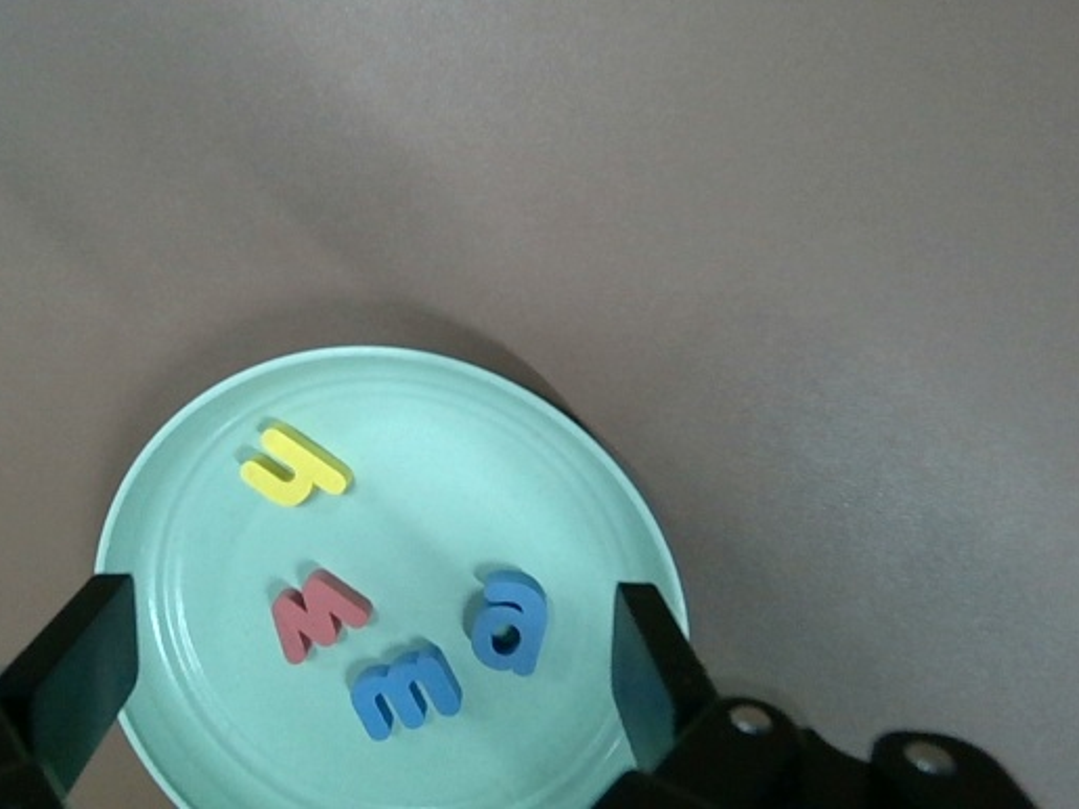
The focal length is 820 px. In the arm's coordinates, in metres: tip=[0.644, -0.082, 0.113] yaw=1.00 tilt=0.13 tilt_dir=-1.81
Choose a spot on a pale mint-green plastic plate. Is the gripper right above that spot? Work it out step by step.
Pale mint-green plastic plate: pixel (478, 478)
Spot straight below the gripper: (440, 452)
Gap right in the image ≈ 0.013 m
Gap up in the image ≈ -0.009 m
Image right, in the arm's axes = (cos(yaw), sin(yaw)) = (cos(1.00), sin(1.00)) = (0.540, 0.841)
Image up, in the arm's axes = (-sin(yaw), cos(yaw)) = (-0.841, 0.540)
Move = gap right · image right + gap up · image up = 0.013 · (0.540, 0.841) + (-0.009) · (-0.841, 0.540) = (0.015, 0.006) m
New position = tip + move = (0.644, -0.082) + (0.015, 0.006) = (0.659, -0.076) m
Length of the move = √(0.015² + 0.006²) = 0.016 m
Lined up (within 0.02 m)? 0.016 < 0.02, so yes
